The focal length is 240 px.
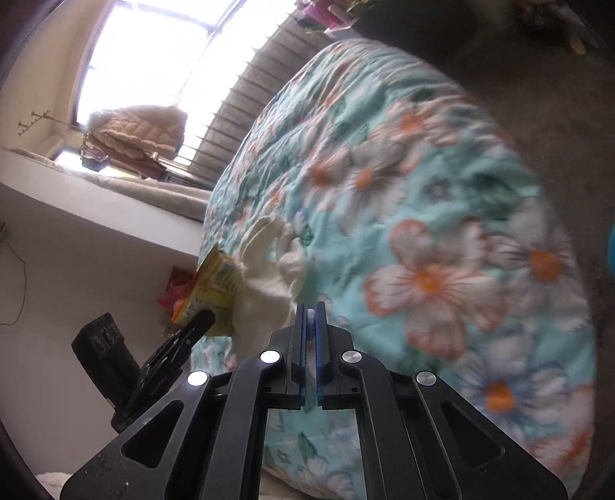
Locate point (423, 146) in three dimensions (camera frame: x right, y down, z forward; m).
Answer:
(0.073, -0.070, 0.132)

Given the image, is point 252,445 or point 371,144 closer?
point 252,445

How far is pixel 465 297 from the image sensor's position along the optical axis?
0.100 meters

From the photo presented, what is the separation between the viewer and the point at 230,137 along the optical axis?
207.7cm

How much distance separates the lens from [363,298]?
0.489ft

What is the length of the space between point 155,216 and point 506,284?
1.939m

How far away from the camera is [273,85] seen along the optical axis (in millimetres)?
1779

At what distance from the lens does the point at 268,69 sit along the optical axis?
1643 mm

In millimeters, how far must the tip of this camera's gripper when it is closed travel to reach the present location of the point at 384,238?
67

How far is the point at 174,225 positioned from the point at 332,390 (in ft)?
6.107

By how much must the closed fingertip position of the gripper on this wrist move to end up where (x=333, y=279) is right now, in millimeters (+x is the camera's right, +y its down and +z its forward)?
(15, -17, 46)

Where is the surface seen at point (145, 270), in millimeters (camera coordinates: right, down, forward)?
(-1215, 120, 1415)

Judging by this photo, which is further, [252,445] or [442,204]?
[442,204]

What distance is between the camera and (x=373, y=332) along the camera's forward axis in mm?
138

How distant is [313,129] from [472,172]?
0.189 meters

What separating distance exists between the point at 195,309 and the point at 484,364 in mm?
249

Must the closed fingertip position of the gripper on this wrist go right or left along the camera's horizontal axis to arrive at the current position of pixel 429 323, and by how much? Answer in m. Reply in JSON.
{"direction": "right", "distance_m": 0.061}

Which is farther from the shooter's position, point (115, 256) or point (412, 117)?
point (115, 256)

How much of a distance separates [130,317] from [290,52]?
2.605 meters

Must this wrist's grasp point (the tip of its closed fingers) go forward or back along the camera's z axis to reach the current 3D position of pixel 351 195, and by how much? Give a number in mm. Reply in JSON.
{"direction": "forward", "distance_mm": 51}

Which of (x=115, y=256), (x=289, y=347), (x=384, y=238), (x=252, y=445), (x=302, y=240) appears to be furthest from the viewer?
(x=115, y=256)

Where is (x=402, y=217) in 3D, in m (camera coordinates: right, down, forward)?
(0.056, -0.023, 0.139)

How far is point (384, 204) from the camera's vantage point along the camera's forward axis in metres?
0.154

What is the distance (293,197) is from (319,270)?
9.7cm

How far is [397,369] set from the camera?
0.391 ft

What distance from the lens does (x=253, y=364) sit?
0.075m

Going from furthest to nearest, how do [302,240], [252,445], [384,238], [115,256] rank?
[115,256] → [302,240] → [384,238] → [252,445]
